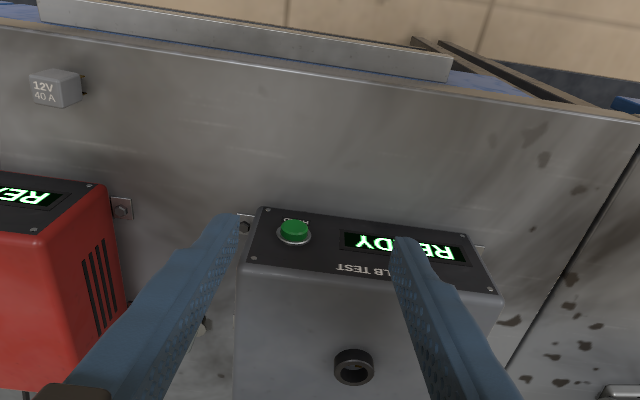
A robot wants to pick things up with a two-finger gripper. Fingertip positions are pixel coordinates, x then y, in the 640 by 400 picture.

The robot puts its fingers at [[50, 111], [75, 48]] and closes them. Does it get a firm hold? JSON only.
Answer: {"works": true}

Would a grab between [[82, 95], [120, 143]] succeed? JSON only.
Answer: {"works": false, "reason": "finger_hits_object"}

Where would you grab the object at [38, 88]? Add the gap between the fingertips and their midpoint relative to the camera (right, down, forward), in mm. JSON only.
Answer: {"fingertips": [[40, 39], [99, 122]], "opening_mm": 80, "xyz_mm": [-227, -107, 338]}

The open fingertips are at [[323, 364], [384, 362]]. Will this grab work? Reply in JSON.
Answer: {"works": true}

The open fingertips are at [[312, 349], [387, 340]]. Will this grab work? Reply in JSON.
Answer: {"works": false, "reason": "slips"}

